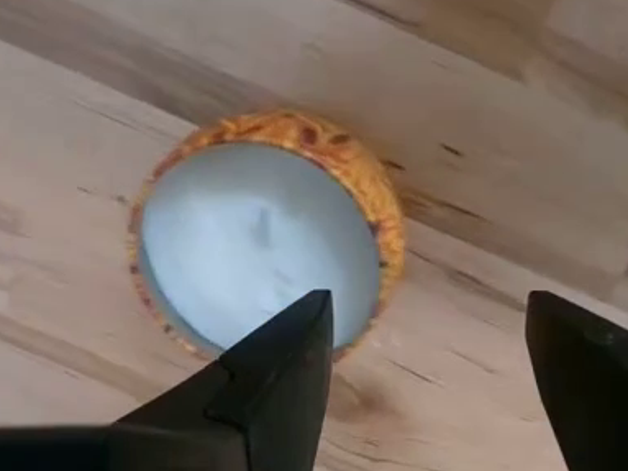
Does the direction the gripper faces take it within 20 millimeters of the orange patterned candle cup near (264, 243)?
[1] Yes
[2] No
2
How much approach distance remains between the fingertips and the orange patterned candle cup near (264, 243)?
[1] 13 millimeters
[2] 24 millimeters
1
